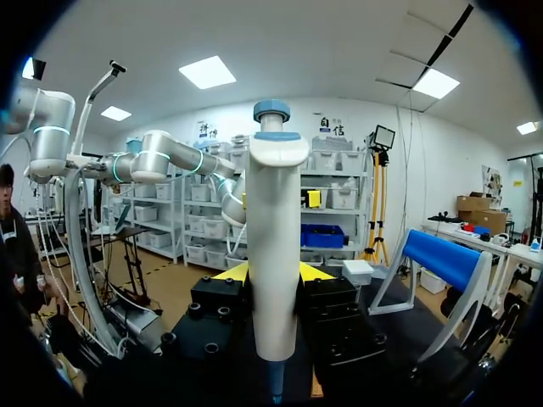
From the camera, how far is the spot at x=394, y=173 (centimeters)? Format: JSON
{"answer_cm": 219.8}

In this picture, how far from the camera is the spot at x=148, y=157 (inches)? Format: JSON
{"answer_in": 18.6}

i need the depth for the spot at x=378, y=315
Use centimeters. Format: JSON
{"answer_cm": 38.1}

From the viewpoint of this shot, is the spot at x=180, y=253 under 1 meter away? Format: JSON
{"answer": false}

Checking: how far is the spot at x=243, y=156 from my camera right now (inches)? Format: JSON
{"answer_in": 81.8}

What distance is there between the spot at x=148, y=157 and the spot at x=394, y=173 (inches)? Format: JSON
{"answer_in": 109.5}

